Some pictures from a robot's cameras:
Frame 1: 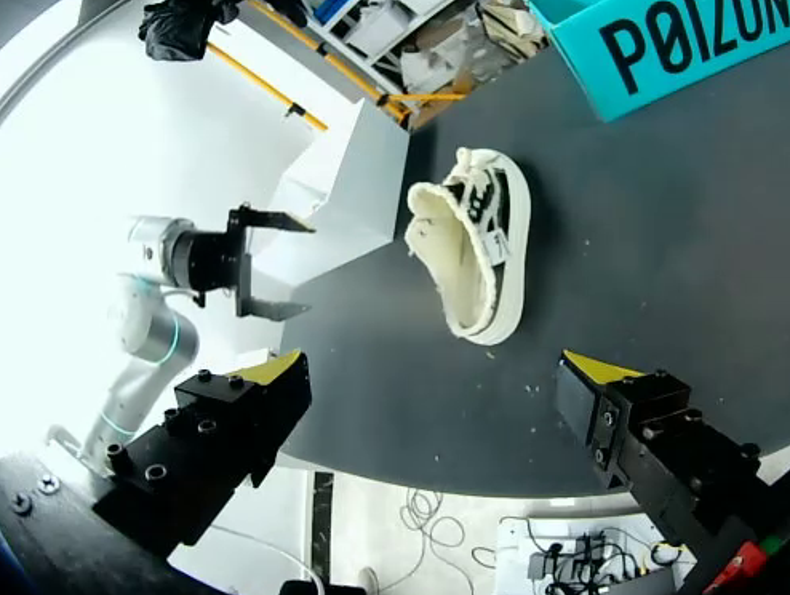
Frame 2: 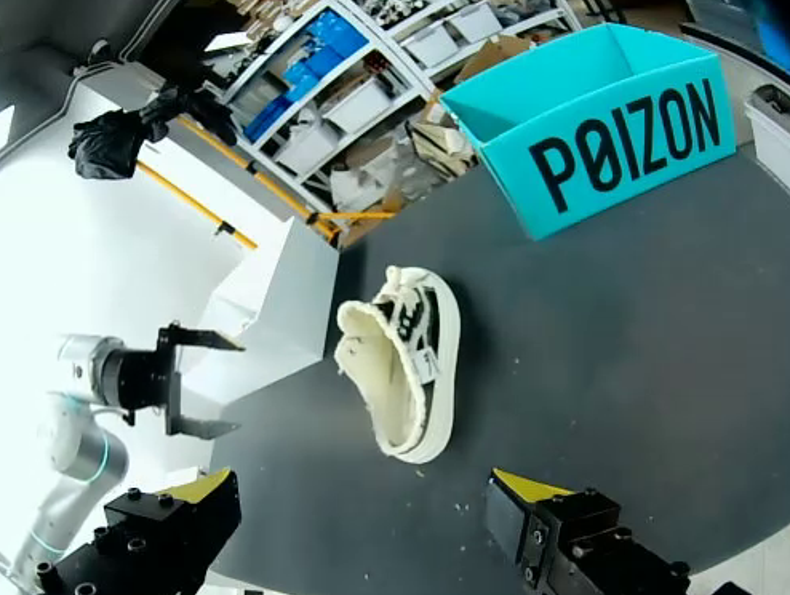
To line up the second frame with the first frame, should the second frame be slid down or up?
up
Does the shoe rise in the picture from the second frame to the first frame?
yes
